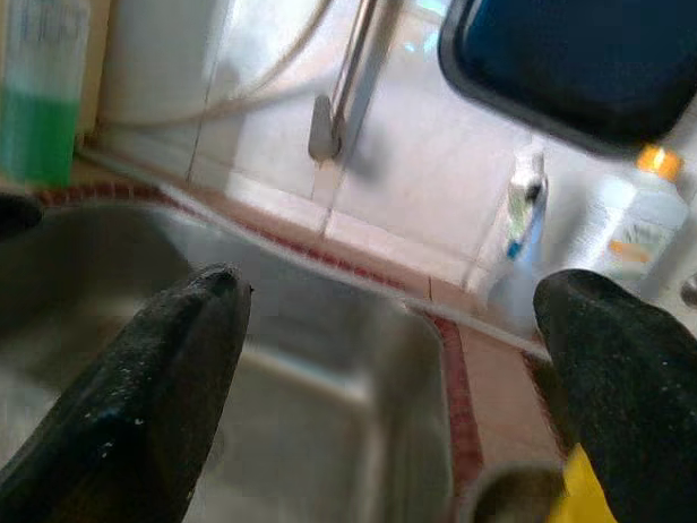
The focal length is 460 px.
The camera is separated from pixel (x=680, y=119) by 472 mm.
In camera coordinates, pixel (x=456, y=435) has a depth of 305 mm.
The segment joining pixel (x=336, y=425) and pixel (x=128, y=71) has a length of 476 mm.
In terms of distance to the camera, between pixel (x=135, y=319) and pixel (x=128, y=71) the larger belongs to pixel (x=128, y=71).
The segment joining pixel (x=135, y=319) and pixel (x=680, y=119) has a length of 573 mm.
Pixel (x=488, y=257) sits 551 mm from the camera.
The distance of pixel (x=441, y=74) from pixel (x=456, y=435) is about 374 mm.
